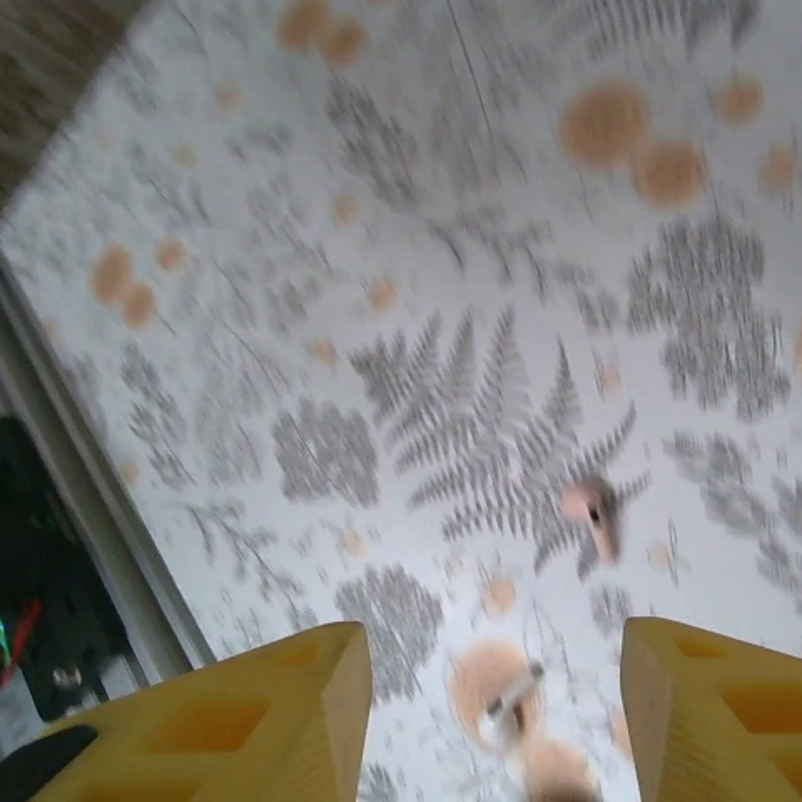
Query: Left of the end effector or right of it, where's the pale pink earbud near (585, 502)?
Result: Right!
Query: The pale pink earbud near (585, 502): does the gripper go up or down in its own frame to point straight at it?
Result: Down.
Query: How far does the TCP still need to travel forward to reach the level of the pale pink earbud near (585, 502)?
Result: Roughly 5.9 in.
